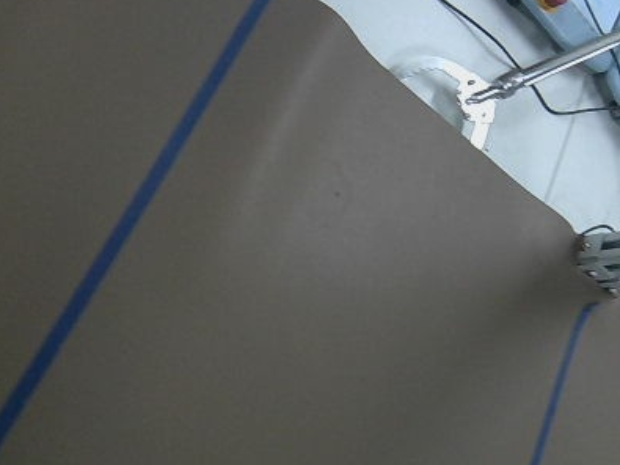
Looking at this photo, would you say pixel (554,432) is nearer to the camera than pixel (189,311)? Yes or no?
no
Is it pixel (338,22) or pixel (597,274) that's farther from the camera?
pixel (597,274)
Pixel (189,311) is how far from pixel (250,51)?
185 mm
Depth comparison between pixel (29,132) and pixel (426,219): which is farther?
pixel (426,219)
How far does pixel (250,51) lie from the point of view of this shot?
511 mm
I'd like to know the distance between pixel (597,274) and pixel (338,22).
324 mm
